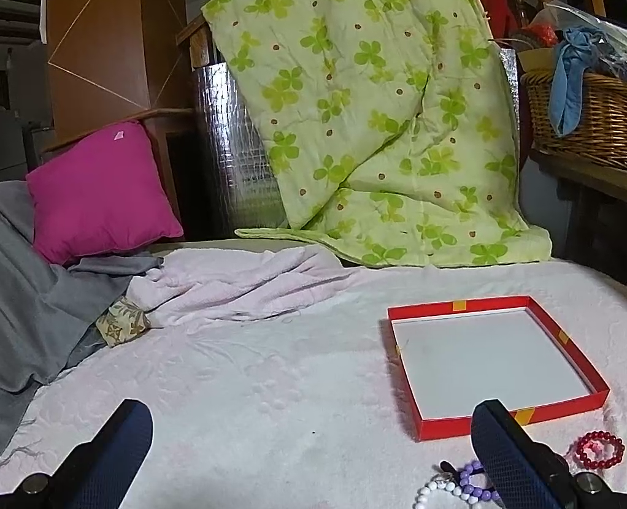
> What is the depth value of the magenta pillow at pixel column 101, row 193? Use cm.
It's about 81.1 centimetres away.
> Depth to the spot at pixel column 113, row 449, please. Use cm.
The depth is 7.3 centimetres.
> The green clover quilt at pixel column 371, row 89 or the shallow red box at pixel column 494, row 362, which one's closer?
Going with the shallow red box.
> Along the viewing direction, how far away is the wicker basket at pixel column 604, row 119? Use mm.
Its depth is about 626 millimetres.
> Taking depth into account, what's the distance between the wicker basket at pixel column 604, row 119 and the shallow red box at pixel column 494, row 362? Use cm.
approx 64.1 centimetres
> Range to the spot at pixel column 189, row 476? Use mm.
The depth is 346 millimetres.
